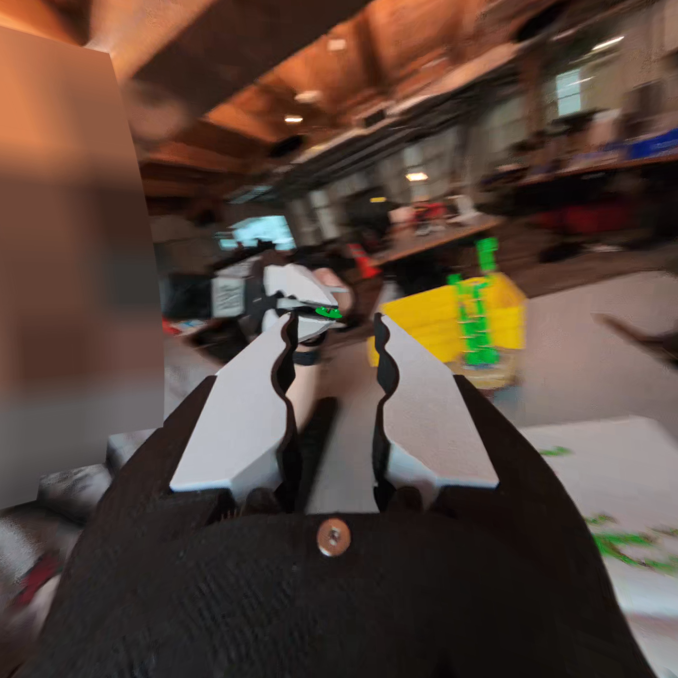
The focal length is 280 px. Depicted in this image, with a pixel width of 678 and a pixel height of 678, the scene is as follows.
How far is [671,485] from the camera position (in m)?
0.265

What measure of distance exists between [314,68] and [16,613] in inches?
241.11

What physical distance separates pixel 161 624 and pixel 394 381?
7.3cm

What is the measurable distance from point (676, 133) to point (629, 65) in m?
4.842

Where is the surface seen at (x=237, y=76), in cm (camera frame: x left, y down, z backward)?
(86.6, -225.1, -243.6)

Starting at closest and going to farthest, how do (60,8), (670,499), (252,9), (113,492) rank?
(113,492) → (670,499) → (252,9) → (60,8)

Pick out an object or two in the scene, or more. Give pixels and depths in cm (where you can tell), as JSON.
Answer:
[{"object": "yellow box", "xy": [414, 319]}, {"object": "tall green lego build", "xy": [477, 315], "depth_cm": 42.0}]

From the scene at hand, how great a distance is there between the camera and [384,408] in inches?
3.20

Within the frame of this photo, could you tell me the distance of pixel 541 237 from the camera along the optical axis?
12.187ft

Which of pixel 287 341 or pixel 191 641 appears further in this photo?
pixel 287 341

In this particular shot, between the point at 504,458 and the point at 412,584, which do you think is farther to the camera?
the point at 504,458

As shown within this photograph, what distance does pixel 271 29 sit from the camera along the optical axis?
2240 mm

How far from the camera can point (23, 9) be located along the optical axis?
2099mm

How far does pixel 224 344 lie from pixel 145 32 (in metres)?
2.703

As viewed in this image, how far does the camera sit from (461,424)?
0.249 ft

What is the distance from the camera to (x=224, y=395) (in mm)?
85

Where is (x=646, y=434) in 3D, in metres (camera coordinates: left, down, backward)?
(-0.342, 0.106, -0.316)

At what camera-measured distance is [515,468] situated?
0.214ft
